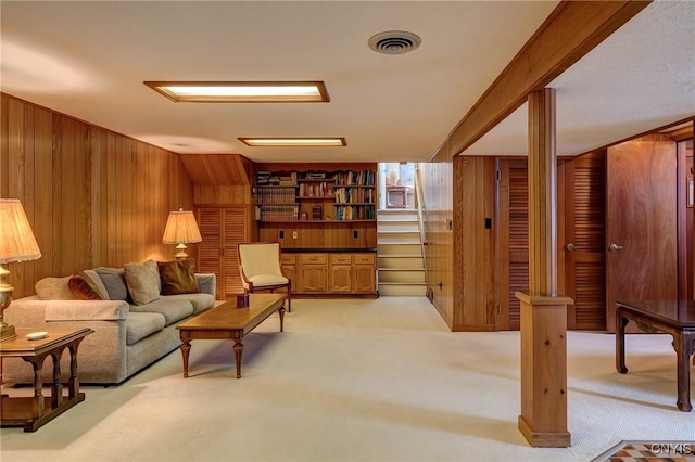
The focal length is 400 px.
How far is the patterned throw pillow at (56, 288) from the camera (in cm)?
315.0
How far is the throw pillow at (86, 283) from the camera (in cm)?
316.9
